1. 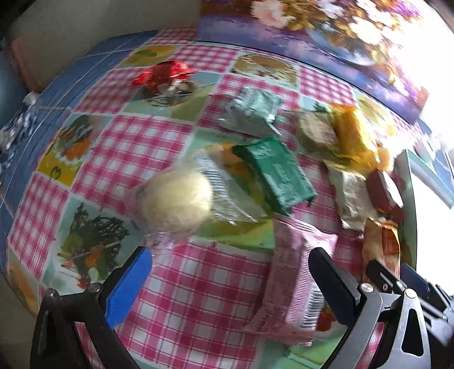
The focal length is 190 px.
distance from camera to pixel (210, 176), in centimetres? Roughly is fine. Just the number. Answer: 14
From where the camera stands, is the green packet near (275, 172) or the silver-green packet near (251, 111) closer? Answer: green packet
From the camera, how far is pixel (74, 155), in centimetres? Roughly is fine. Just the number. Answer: 18
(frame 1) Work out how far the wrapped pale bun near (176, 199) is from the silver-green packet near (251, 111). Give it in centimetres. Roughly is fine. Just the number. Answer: 12
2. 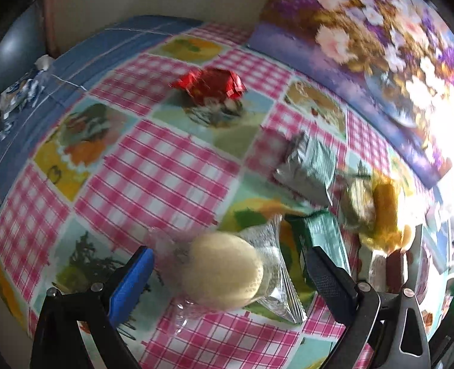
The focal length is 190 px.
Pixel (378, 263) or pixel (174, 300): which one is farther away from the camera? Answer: pixel (378, 263)
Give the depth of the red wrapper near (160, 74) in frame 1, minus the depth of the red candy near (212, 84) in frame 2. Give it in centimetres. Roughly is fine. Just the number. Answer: 3
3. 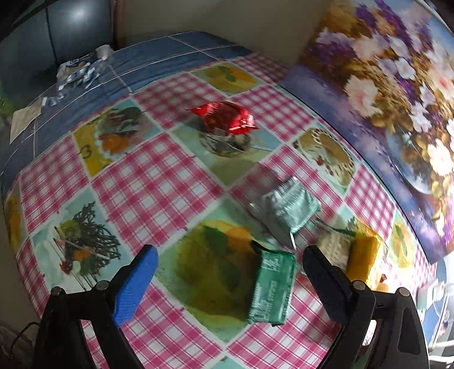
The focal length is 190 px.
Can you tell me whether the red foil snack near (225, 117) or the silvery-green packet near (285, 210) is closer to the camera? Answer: silvery-green packet
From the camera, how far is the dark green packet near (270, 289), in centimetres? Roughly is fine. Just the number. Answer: 14
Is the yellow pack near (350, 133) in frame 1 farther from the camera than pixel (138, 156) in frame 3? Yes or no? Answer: no
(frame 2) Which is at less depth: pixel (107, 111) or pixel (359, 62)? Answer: pixel (107, 111)
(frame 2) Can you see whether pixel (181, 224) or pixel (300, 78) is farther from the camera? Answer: pixel (300, 78)
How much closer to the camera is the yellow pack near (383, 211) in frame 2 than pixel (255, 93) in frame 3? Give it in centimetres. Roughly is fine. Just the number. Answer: 15
